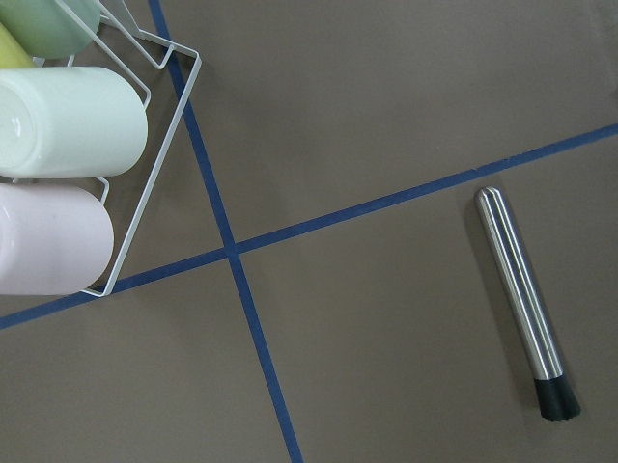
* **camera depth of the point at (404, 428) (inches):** 15.6
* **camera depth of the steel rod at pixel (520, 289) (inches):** 15.7
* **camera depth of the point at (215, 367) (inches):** 15.4
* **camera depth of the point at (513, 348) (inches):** 16.0
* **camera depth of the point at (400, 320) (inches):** 15.9
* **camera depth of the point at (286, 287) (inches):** 15.7
